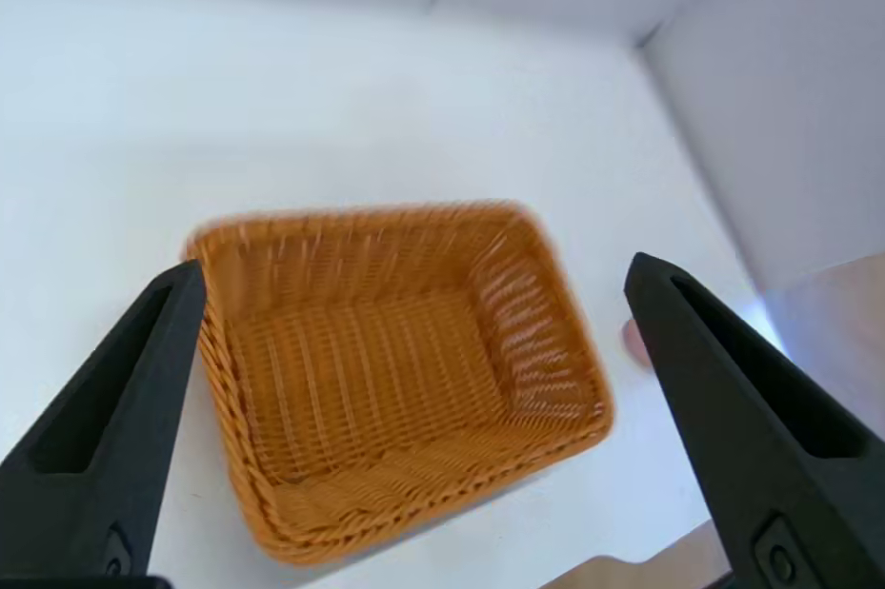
The basket at (401, 364) is approximately 19.3 cm in width.
The basket at (401, 364) appears at a camera distance of 47.2 cm.
